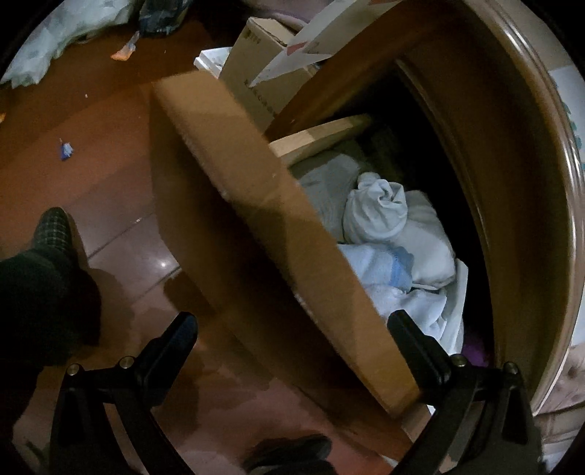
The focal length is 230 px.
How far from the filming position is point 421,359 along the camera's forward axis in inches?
2.67

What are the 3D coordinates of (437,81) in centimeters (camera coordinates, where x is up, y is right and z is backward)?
(9.7, 8.5, -8.3)

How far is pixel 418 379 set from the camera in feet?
0.220

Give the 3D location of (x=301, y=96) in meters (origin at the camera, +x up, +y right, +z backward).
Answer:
(0.128, 0.008, -0.159)

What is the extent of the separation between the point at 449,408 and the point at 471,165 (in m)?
0.133

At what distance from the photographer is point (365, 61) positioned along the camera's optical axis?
4.16 inches

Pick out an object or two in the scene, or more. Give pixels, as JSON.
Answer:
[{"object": "pale cloth", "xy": [380, 216]}, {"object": "cardboard box", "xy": [263, 69]}]

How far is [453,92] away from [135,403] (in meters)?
0.197

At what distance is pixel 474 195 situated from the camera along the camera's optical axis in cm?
10.9

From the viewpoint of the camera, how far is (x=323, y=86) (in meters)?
0.140

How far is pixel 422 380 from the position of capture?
0.064 meters

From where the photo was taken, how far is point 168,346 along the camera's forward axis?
72 millimetres

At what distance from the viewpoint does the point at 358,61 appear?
0.356ft

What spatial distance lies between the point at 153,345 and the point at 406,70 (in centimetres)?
19.3
